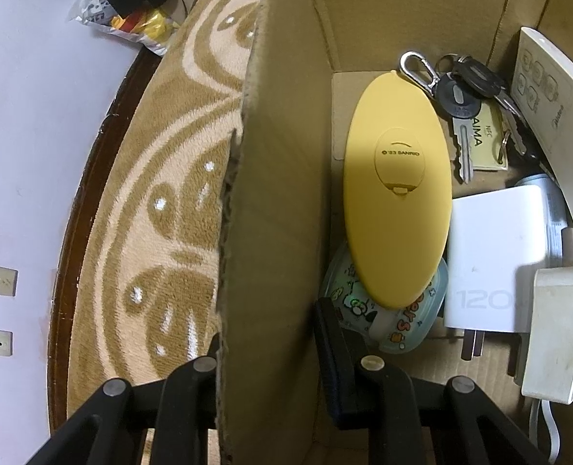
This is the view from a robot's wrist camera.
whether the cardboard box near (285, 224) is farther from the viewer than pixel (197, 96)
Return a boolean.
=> false
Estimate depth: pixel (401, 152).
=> 136 millimeters
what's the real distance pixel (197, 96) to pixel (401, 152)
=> 195 millimeters
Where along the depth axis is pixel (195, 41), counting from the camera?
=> 279 millimeters
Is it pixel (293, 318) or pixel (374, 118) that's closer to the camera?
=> pixel (293, 318)
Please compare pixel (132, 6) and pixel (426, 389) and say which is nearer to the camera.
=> pixel (426, 389)
